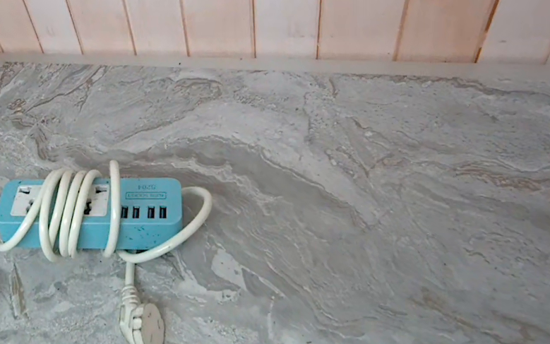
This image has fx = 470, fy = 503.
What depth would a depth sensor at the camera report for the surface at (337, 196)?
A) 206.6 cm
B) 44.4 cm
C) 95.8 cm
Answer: B)
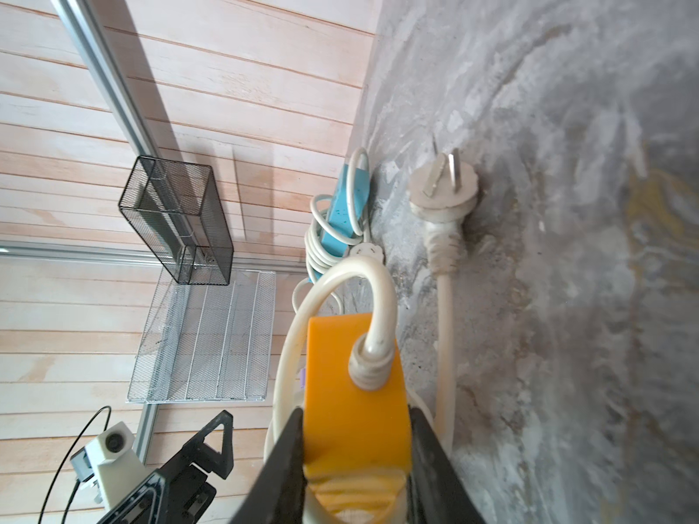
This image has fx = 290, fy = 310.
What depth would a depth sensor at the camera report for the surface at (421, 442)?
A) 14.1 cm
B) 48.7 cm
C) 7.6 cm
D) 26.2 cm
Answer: C)
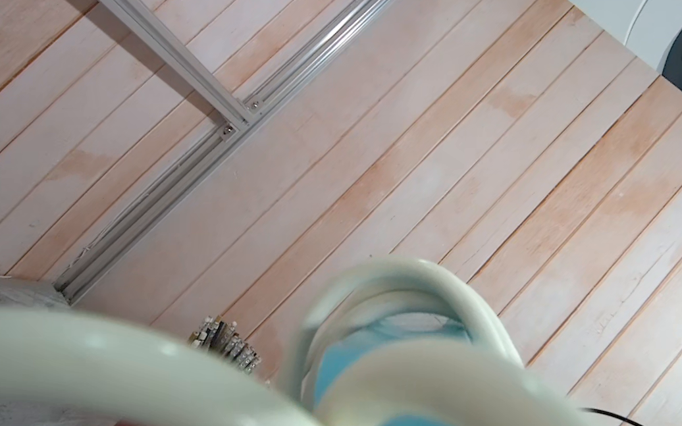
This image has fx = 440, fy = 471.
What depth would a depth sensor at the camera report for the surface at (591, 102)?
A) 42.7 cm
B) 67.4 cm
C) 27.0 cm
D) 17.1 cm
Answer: B)
